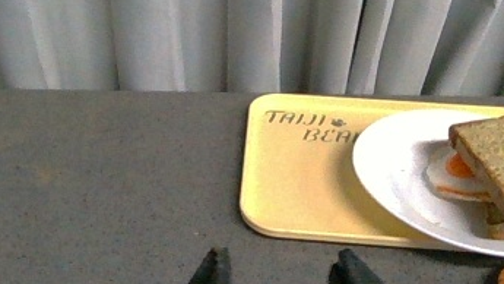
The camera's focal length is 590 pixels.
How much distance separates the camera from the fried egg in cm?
50.4
